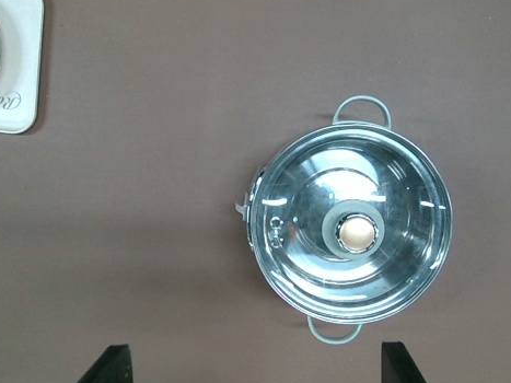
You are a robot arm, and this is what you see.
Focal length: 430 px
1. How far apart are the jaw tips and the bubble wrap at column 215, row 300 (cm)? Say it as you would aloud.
Not in frame.
2. Locate the pot with one point.
column 348, row 219
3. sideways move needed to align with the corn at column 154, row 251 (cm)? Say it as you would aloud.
Not in frame.
